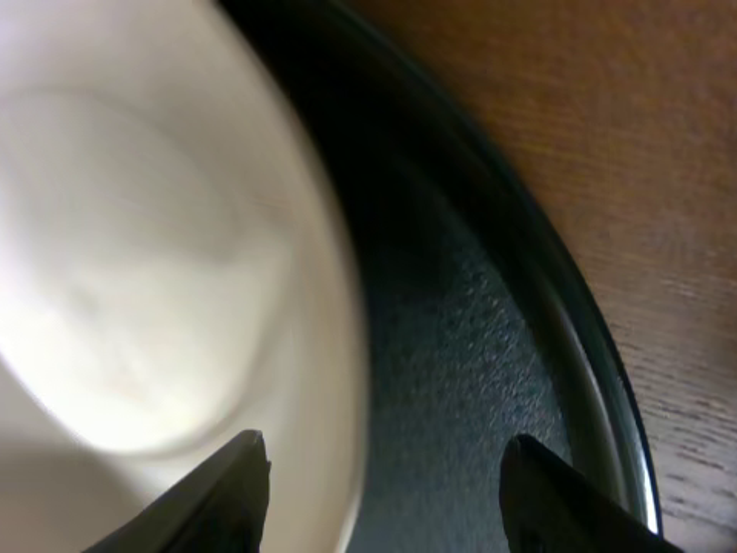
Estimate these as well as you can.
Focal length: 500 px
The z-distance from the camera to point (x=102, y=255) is 15.3 centimeters.
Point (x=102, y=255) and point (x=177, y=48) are 6.7 centimeters apart.
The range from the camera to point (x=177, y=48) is 12.5 centimeters.
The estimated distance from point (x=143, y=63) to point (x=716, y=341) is 15.9 centimeters.
